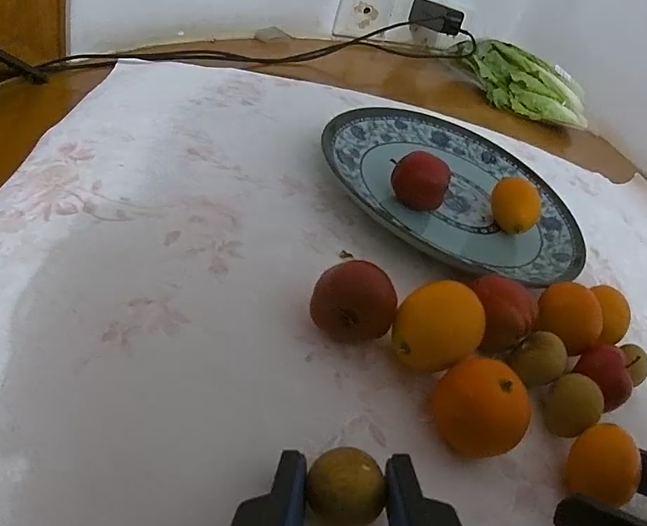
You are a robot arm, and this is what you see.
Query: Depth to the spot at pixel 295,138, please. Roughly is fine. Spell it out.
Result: Eleven inches
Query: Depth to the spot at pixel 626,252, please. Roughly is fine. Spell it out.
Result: Twelve inches
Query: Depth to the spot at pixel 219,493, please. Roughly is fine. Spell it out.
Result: Four inches
